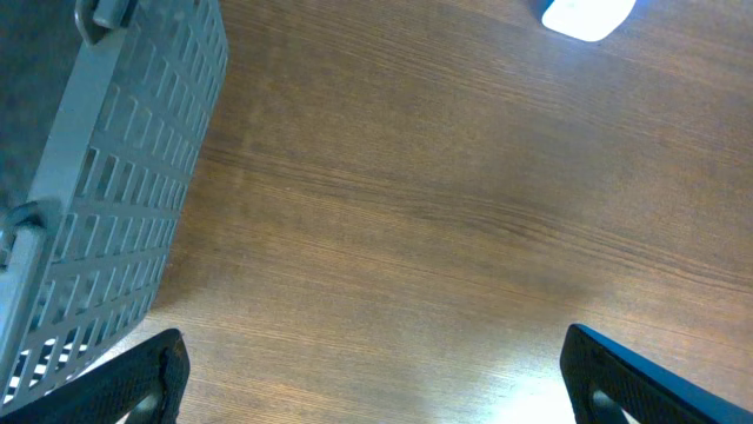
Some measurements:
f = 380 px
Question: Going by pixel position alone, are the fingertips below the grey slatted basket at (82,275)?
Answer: yes

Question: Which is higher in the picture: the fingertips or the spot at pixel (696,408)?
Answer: the fingertips

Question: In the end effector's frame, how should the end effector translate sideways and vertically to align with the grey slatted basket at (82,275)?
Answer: 18.5 centimetres to the left, then 6.7 centimetres down

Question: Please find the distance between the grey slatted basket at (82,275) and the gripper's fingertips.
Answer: 23.3 centimetres

